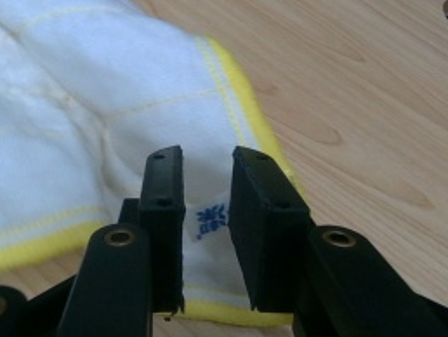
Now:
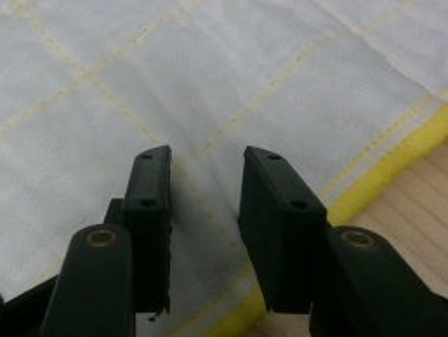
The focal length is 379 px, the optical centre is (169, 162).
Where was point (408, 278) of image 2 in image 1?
on the gripper
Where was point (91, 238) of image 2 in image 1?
on the gripper
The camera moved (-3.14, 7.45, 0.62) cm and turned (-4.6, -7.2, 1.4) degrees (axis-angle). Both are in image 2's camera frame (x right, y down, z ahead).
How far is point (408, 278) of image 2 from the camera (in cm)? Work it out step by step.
In image 1: it moves with the camera, so can't triangulate
Depth ≈ 5.8 cm
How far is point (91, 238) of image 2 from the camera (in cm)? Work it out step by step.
In image 1: it moves with the camera, so can't triangulate
Depth ≈ 6.9 cm
